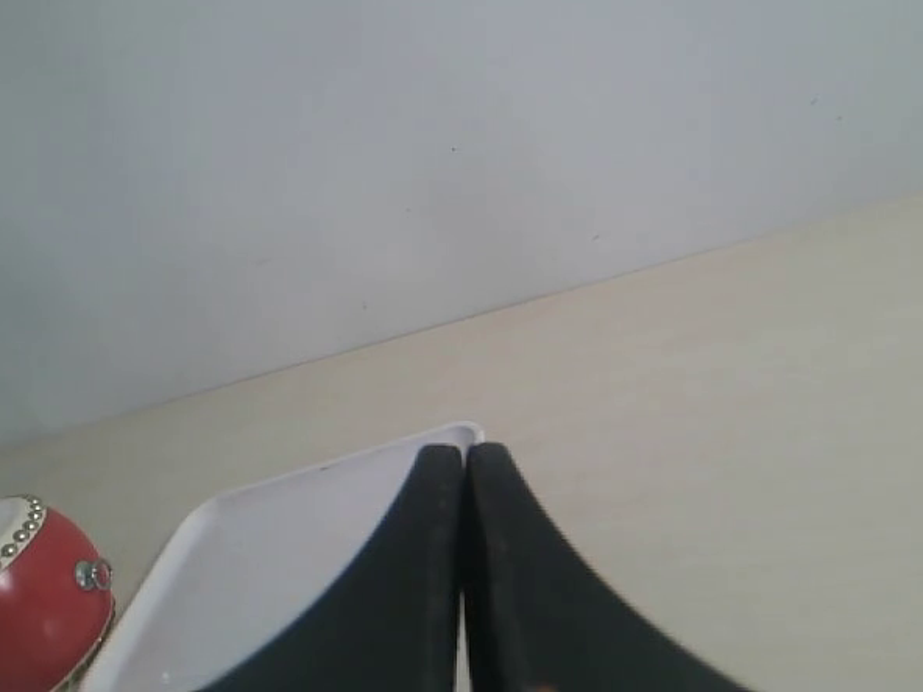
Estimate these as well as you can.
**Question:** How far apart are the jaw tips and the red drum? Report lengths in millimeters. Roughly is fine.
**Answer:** 449

